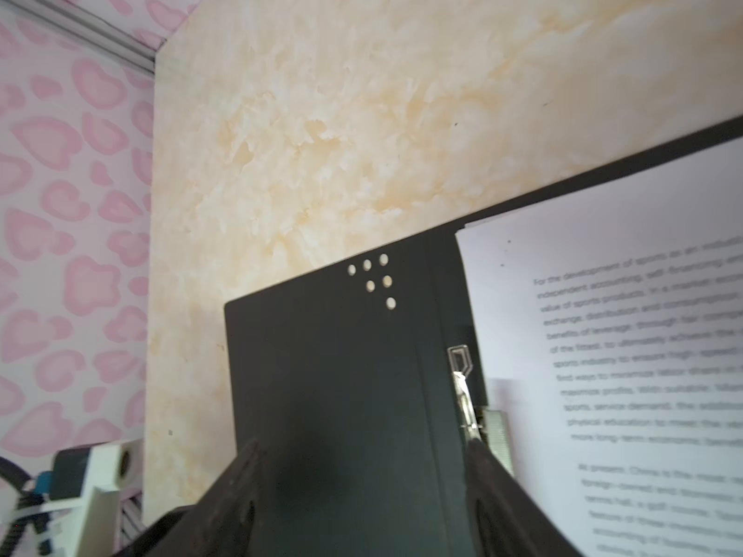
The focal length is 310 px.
Query: you're the gripper. is the metal clip at (463, 400) less than 5 cm from your fingertips?
Result: No.
